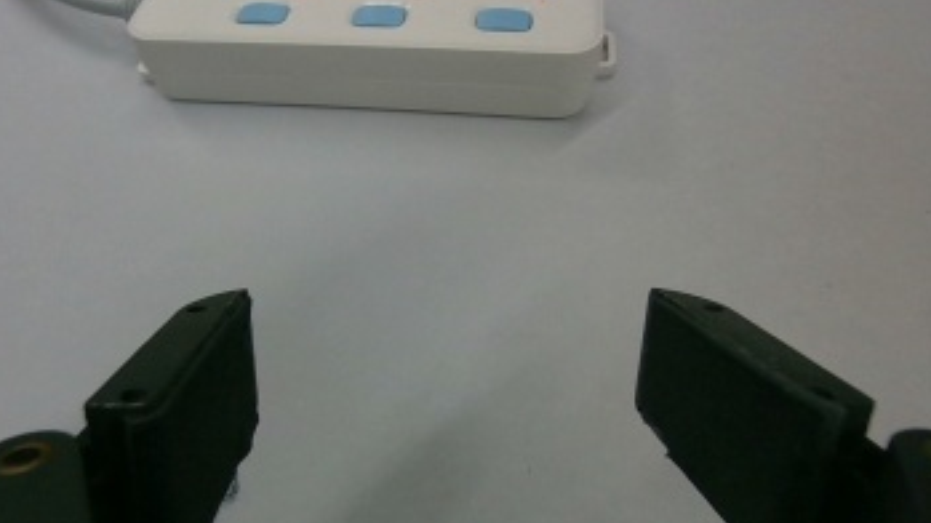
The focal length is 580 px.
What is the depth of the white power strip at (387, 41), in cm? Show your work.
True size ~ 16.1 cm
Opposite edges: (137, 41), (609, 41)
Size in the image = 609 - 137 = 472 px
Depth = focal length * true size / size in the image = 580 * 16.1 / 472 = 19.8 cm
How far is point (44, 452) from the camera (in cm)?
6.6
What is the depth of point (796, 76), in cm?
21.1
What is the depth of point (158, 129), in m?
0.220
